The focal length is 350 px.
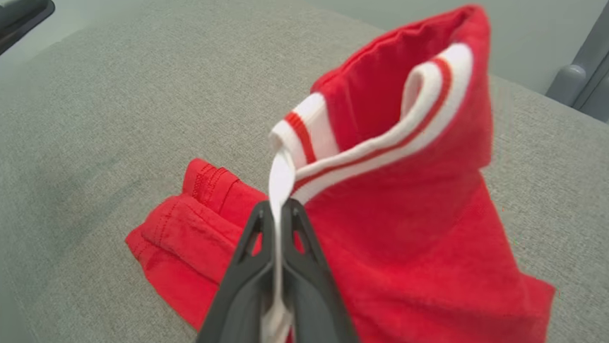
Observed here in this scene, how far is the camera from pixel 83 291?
0.251 meters

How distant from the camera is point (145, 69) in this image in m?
0.404

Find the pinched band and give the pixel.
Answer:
[308,140]

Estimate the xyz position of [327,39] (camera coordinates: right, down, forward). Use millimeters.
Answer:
(27, -158, 427)

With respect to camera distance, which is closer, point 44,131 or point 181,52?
point 44,131

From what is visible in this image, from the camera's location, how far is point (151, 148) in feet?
1.057

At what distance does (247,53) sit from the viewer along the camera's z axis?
1.346 feet

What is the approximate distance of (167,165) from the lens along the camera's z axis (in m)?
0.308

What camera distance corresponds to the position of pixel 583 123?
0.347 meters

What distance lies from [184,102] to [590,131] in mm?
386

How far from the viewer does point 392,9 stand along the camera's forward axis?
74.1cm

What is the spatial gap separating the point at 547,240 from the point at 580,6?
1.518 feet

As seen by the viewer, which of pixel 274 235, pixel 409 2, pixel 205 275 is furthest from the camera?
pixel 409 2

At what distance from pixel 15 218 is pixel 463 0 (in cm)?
72.6

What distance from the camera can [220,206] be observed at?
250 mm

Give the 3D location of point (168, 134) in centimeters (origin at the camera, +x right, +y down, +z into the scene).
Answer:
(-13.4, -3.6, 33.2)

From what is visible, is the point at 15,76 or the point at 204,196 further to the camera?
the point at 15,76

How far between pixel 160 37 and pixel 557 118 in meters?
0.459
